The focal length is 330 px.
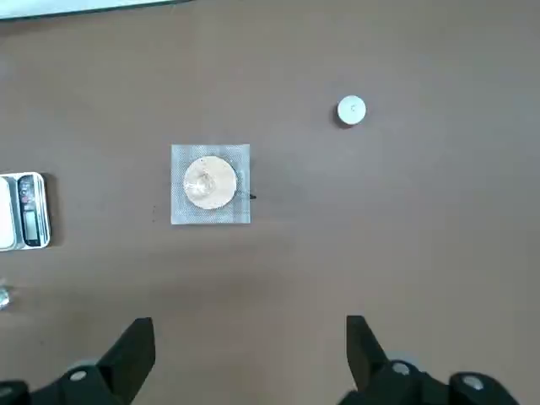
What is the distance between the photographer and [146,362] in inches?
5.53

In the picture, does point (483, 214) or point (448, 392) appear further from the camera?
point (483, 214)

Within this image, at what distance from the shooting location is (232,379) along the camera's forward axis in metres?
0.66

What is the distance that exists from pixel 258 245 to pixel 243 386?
0.29 meters

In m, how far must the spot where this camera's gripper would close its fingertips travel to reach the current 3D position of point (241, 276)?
0.50

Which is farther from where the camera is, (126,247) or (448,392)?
(126,247)

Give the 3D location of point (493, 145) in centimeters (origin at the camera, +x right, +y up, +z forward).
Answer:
(43.0, 11.3, 62.7)

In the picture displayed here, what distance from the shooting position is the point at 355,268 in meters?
0.64

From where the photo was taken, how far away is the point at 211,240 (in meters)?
0.65

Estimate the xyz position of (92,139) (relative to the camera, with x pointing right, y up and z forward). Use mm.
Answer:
(-354, 128, 644)

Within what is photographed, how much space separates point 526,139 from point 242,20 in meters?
0.59

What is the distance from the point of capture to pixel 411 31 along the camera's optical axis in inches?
24.53

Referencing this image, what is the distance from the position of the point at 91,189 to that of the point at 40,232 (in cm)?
12.5

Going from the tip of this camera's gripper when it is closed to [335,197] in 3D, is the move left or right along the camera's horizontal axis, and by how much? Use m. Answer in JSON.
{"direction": "right", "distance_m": 0.134}

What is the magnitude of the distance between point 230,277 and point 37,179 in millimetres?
418

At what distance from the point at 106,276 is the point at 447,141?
0.72 metres

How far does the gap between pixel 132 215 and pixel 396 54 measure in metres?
0.61

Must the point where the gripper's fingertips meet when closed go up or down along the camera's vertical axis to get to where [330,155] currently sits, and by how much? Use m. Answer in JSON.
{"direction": "up", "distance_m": 0.148}

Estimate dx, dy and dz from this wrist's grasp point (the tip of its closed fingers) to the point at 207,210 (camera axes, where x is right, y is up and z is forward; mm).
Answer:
(-91, 44, 362)

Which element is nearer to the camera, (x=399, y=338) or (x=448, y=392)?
(x=448, y=392)

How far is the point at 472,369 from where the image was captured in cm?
64.3

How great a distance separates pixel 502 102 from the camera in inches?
24.56

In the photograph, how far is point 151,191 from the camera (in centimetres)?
64.5

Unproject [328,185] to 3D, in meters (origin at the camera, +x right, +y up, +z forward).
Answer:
(0.112, 0.036, 0.637)

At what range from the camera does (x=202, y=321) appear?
65.2cm
